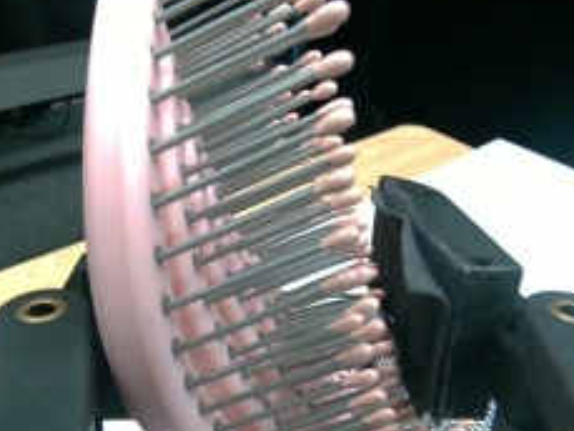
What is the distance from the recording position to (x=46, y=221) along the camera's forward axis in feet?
4.782

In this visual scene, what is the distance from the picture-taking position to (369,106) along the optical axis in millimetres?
1484

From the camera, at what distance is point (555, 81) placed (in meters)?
1.180

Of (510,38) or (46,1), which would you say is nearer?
(510,38)

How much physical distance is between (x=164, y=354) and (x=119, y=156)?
2.7cm

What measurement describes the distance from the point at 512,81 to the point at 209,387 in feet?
4.283

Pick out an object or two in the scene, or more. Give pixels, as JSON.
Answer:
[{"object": "pink hairbrush", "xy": [211, 256]}]

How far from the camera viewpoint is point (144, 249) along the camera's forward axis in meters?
0.070

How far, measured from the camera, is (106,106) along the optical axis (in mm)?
71

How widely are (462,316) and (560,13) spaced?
49.01 inches

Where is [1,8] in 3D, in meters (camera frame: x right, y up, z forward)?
(-0.768, 0.556, 1.425)

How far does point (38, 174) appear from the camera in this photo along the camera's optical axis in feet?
5.420

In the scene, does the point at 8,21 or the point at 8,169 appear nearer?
the point at 8,21

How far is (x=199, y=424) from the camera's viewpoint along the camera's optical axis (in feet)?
0.253

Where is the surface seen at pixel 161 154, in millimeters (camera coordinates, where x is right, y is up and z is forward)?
(-17, 8, 75)

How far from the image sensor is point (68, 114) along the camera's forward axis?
201.9 cm

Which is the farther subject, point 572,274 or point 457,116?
point 457,116

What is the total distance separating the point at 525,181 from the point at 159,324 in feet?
1.559
